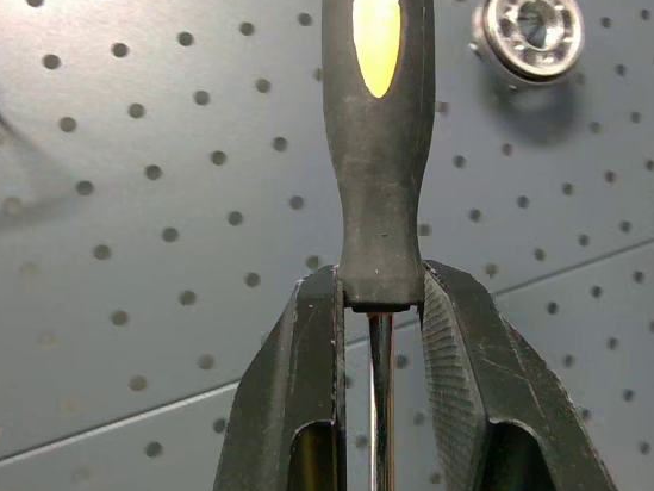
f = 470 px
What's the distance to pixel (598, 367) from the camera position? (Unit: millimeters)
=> 218 millimeters
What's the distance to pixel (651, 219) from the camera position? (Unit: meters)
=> 0.229 meters
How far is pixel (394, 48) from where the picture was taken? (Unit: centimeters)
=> 9.0 centimeters
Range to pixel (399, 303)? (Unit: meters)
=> 0.095 meters
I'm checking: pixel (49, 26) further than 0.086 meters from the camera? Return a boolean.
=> true
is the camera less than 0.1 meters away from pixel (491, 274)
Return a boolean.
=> false
